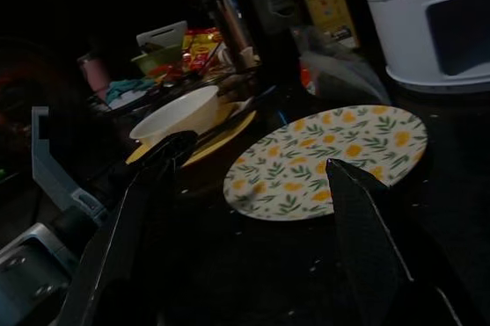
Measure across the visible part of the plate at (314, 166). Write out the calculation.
True size ≈ 18.8 cm
Edges: (229, 204), (420, 120)
Size in the image = √((420 − 229)² + (204 − 120)²) = 209 px
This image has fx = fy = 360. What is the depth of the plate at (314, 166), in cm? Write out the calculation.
Depth = focal length × true size ÷ size in the image = 360 × 18.8 ÷ 209 = 32.4 cm
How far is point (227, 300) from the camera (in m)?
0.239
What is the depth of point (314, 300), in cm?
20.8
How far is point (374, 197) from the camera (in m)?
0.082
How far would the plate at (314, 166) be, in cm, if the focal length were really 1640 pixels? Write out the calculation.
Depth = focal length × true size ÷ size in the image = 1640 × 18.8 ÷ 209 = 147.5 cm
